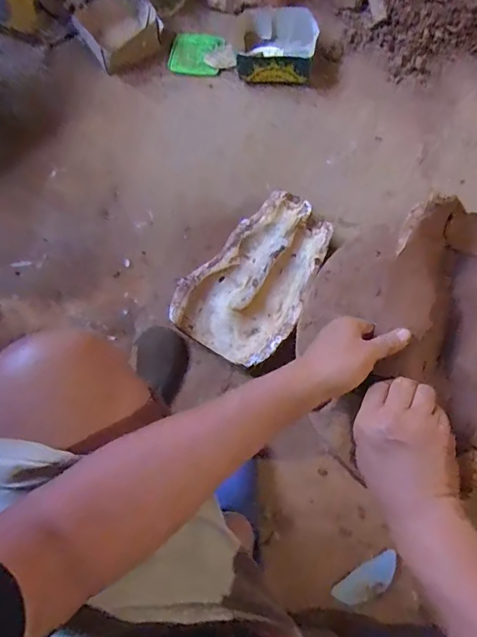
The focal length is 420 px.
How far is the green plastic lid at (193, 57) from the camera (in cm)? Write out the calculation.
Opposite edges: (172, 43), (224, 43)
Actual span ≈ 13.4 cm
Apparent span = 224 - 172 = 52 px
Distance from the camera = focal length · actual span / apparent span = 420 · 13.4 / 52 = 108.2 cm
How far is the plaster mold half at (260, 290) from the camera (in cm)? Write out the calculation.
Opposite edges: (325, 219), (200, 345)
Actual span ≈ 35.3 cm
Apparent span = √((325 - 200)² + (345 - 219)²) = 177 px
Distance from the camera = focal length · actual span / apparent span = 420 · 35.3 / 177 = 83.8 cm
